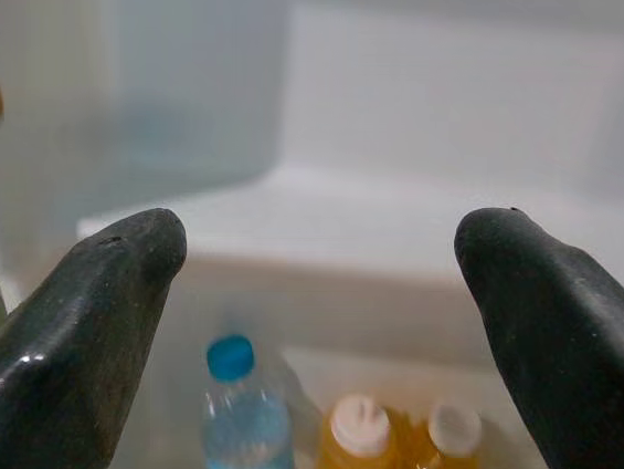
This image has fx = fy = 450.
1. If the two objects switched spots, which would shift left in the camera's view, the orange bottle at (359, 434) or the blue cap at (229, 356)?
the orange bottle
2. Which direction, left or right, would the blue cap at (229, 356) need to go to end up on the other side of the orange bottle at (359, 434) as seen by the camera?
right
